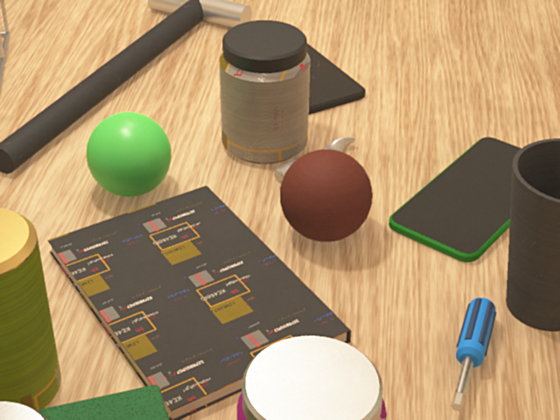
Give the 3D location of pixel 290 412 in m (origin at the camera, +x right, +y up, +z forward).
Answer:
(0.005, -0.096, 0.478)

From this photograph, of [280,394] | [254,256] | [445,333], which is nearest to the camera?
[280,394]

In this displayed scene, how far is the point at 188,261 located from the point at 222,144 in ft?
0.569

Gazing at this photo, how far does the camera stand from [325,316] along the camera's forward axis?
0.679 m

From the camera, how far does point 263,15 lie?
107.5cm

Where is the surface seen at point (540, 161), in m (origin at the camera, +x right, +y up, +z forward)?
(0.173, 0.032, 0.673)

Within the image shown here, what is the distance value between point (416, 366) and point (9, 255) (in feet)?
0.886

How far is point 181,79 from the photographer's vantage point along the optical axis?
0.962 metres

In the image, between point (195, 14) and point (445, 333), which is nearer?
point (445, 333)

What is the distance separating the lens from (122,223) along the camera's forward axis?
29.89 inches

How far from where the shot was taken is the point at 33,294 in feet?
1.884

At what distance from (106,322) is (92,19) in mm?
479

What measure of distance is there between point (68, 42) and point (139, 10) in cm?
9.7

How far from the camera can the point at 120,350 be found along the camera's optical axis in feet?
2.185

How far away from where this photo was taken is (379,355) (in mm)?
665

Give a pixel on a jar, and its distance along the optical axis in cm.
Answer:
(264, 91), 79.8 cm

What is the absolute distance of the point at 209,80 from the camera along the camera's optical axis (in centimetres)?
96.0

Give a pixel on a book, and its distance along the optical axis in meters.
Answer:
(190, 296), 0.694 meters

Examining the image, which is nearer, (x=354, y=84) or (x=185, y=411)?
(x=185, y=411)
